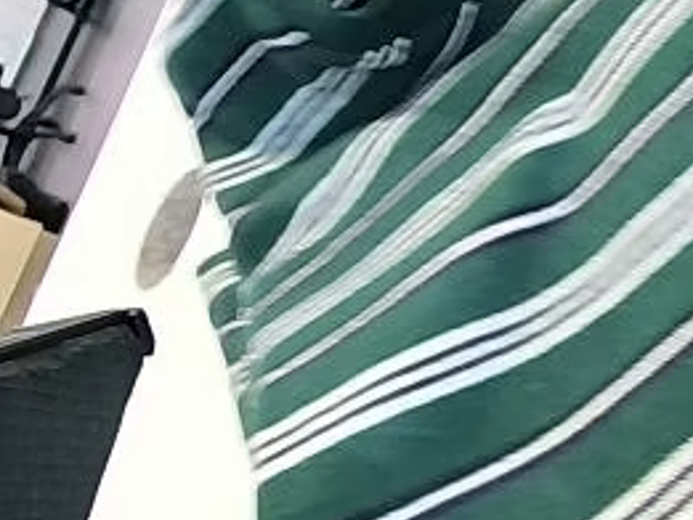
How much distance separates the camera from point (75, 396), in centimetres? The camera is 8.6 centimetres from point (75, 396).
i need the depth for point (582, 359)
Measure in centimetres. Somewhere near 13.8 centimetres.
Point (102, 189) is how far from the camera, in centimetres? That's 43.4 centimetres.
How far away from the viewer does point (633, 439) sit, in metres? Its depth is about 0.125 metres.
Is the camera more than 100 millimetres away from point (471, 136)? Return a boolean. true
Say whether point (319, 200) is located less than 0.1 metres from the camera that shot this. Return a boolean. false
